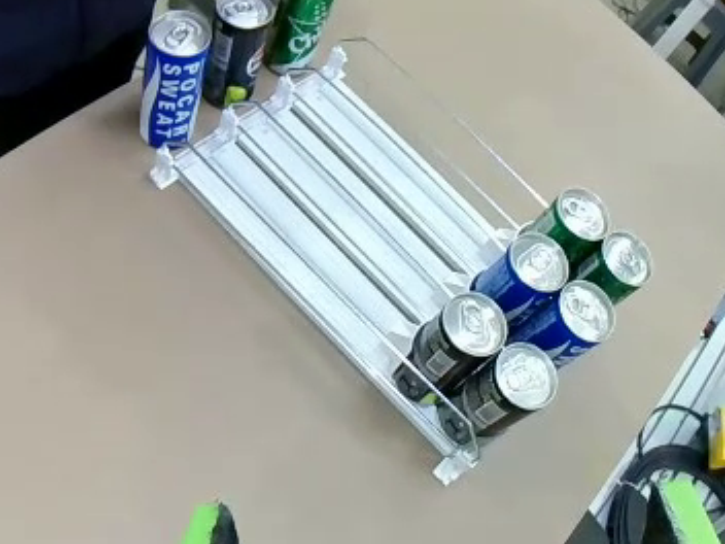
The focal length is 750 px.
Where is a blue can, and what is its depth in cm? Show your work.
Position in the image: (526, 277)
Opposite edges: (499, 301), (557, 243)
Apparent size = sqrt((557 - 499)**2 + (301 - 243)**2) = 82 px
True size ~ 6.5 cm
Depth = focal length * true size / apparent size = 750 * 6.5 / 82 = 59.5 cm
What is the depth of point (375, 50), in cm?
80.6
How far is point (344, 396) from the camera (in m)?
0.62
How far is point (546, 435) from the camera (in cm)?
67.2
